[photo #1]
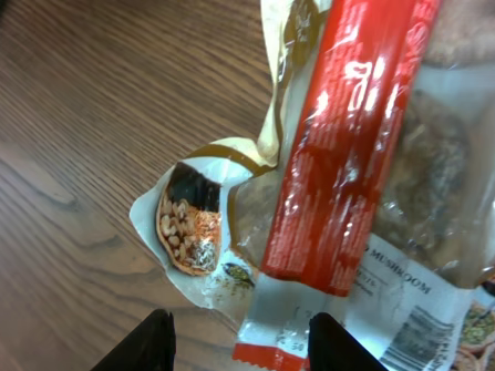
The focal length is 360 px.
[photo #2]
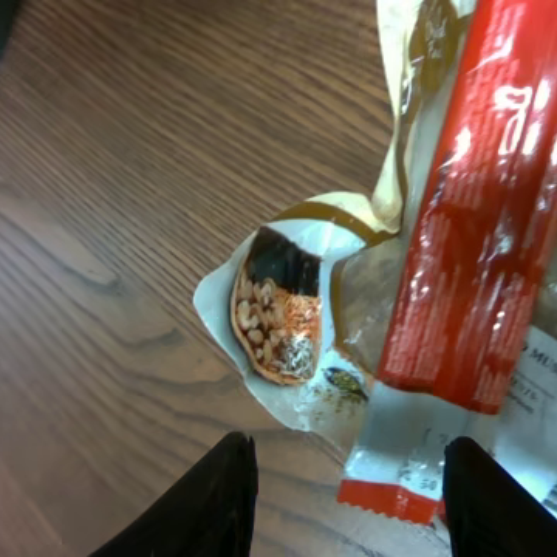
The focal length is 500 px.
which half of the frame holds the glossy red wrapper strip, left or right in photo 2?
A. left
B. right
B
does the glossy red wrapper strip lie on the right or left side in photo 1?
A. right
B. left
A
